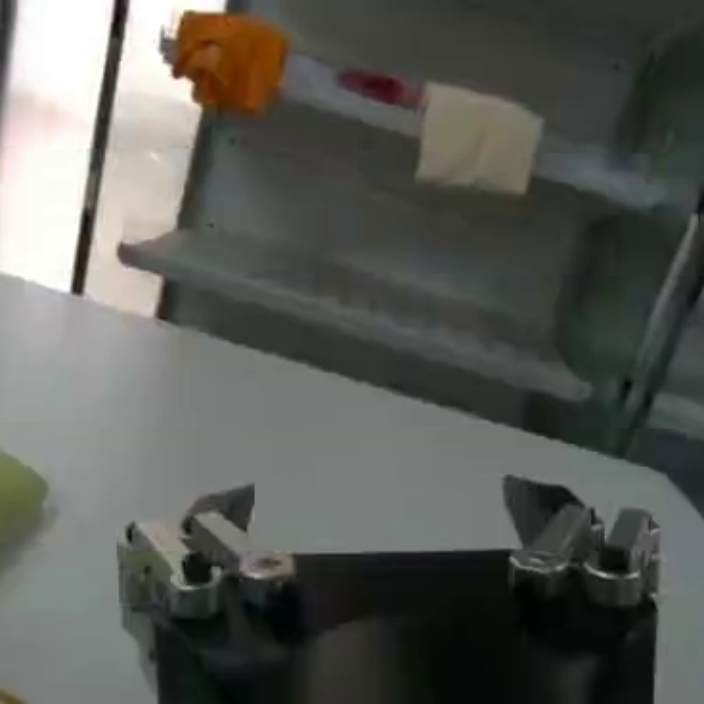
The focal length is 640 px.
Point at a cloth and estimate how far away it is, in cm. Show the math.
Pixel: (483, 131)
Edge pixels: (422, 132), (535, 147)
Apparent size = sqrt((535 - 422)^2 + (147 - 132)^2) = 114 px
Physical size: about 19.3 cm
Depth = focal length * physical size / apparent size = 640 * 19.3 / 114 = 108.4 cm
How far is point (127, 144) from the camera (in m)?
1.701
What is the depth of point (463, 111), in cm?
106.1
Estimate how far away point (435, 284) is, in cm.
151.0
